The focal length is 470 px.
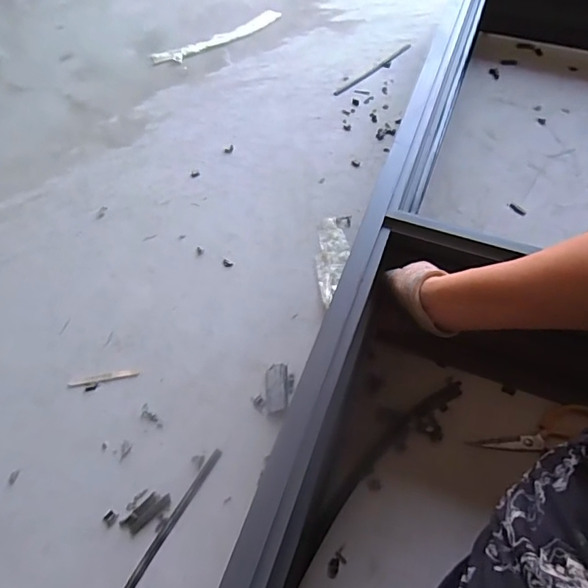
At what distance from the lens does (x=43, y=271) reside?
86.8 cm

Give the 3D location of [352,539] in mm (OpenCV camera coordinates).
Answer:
(77, 324, 626)

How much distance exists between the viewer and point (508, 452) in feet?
2.193

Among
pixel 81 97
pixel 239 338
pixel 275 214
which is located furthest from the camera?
pixel 81 97

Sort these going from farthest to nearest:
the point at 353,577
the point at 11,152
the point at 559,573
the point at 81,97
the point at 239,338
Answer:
the point at 81,97 → the point at 11,152 → the point at 239,338 → the point at 353,577 → the point at 559,573

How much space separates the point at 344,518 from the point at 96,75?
3.862ft

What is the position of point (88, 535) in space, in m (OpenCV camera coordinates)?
(-0.275, 0.324, 0.632)

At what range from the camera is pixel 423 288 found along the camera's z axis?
0.507 m

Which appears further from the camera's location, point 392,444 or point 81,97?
point 81,97

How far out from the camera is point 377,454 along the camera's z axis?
670 millimetres

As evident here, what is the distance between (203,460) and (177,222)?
0.463 m

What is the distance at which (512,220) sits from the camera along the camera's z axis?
0.920 meters

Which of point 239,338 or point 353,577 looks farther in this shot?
point 239,338

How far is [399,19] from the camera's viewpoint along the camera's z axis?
133.1 centimetres

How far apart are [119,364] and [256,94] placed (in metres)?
0.748

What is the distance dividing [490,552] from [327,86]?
1062 mm

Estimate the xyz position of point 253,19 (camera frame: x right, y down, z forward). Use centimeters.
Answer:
(-11.5, -77.5, 132.4)

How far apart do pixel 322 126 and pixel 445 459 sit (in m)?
0.747

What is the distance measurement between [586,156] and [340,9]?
0.810 meters

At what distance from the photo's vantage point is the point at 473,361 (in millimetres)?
733

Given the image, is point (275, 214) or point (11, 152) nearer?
point (275, 214)

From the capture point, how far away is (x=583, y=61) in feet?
3.833

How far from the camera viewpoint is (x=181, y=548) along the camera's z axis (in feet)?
2.041
